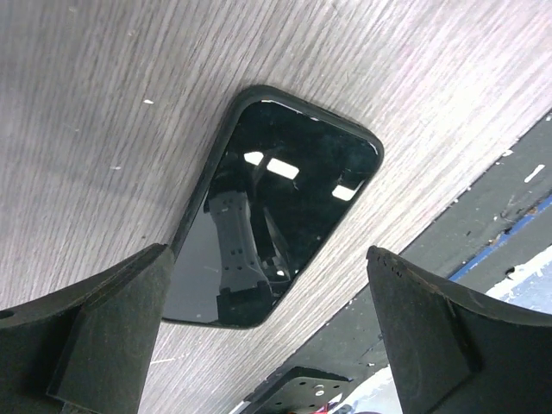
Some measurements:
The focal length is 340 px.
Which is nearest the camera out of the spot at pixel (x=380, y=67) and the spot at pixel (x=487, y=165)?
It looks like the spot at pixel (x=380, y=67) is nearer.
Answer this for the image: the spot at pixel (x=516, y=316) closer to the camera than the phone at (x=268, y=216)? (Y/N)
Y
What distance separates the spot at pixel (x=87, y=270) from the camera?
Somewhere near 18.1 cm.
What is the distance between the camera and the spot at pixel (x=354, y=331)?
Roughly 27.4 cm from the viewpoint.
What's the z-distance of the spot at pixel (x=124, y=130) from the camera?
13.7 cm or so.
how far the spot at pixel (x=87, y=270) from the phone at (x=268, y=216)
Roughly 10.3 cm in a straight line.
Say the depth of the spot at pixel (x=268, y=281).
I'd estimate 19.9 cm.
